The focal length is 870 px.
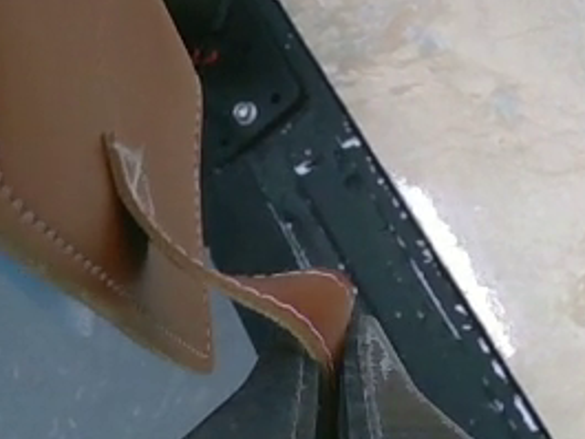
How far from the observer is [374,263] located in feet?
1.457

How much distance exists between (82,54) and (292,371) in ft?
0.175

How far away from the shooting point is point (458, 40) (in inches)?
17.59

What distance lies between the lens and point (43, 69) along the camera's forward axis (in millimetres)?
109

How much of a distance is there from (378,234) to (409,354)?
0.208 ft

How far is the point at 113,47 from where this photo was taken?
0.461 ft

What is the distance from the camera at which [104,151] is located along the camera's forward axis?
0.129 m

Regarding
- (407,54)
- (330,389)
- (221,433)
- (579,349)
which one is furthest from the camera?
(407,54)

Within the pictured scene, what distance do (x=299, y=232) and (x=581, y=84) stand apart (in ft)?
0.539

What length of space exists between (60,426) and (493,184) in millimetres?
298

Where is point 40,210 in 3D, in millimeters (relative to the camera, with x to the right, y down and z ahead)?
(-29, -1, 102)

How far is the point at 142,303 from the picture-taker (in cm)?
13.6

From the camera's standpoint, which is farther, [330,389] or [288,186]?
[288,186]

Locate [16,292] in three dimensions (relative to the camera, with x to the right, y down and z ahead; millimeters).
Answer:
(-179, 47, 574)

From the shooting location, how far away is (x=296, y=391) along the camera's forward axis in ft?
0.346

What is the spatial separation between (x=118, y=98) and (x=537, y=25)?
33.1 cm

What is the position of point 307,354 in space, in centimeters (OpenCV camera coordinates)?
(0.2, 1.9, 12.0)

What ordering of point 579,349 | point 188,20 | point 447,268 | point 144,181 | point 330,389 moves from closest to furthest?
1. point 330,389
2. point 144,181
3. point 579,349
4. point 447,268
5. point 188,20

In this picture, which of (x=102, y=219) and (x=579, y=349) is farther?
(x=579, y=349)

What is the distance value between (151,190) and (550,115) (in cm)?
30.5

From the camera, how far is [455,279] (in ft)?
1.385

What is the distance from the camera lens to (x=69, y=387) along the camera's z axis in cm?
53.3
